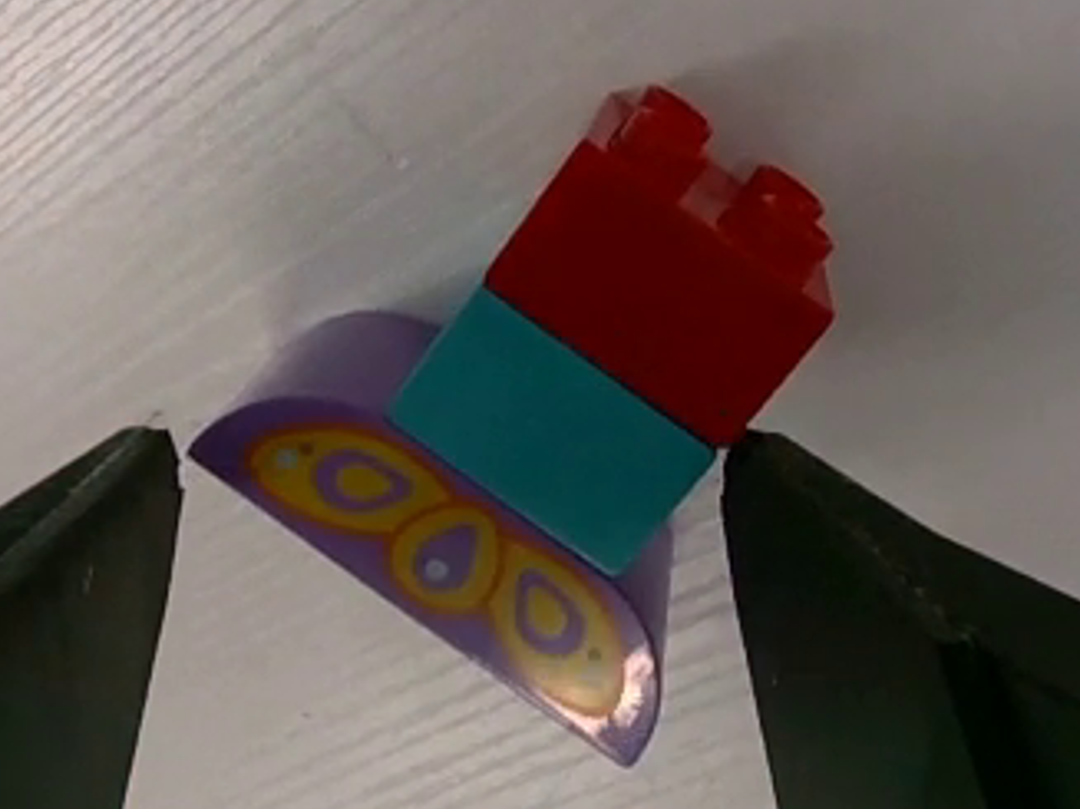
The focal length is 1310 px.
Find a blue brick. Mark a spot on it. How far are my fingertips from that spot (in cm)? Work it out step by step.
Where the fingertips would meet: at (444, 461), depth ~ 14.9 cm
Blue brick: at (503, 401), depth ~ 13.8 cm
Ahead = object depth - fingertip depth = 13.8 - 14.9 = -1.1 cm
Right of the fingertips ~ 0.6 cm
Down from the fingertips ~ -0.8 cm
Straight-line distance = sqrt(ahead**2 + right**2 + down**2) = sqrt((-1.1)**2 + 0.6**2 + (-0.8)**2) = 1.5 cm
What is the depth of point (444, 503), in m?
0.143
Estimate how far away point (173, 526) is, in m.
0.152
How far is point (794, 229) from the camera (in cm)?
13.2
